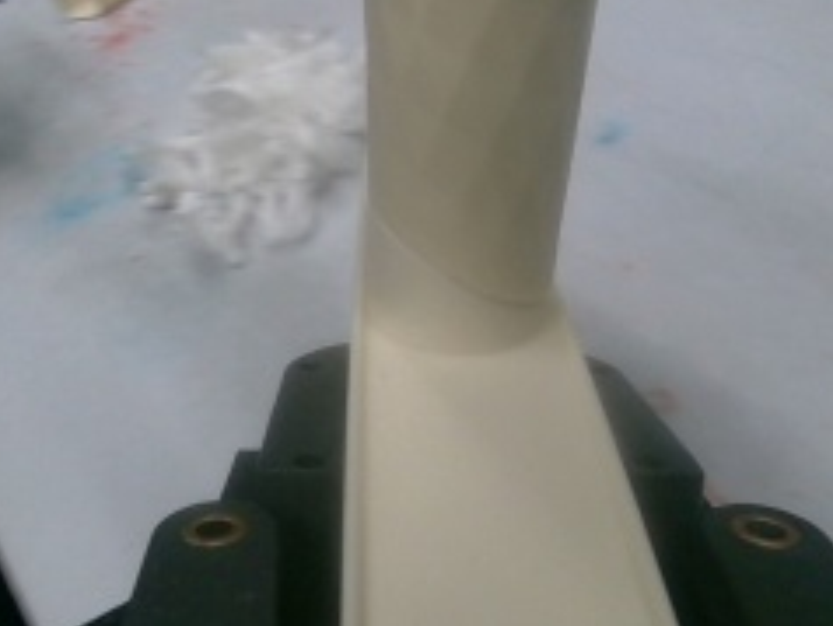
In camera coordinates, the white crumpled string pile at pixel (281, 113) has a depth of 306 millimeters.
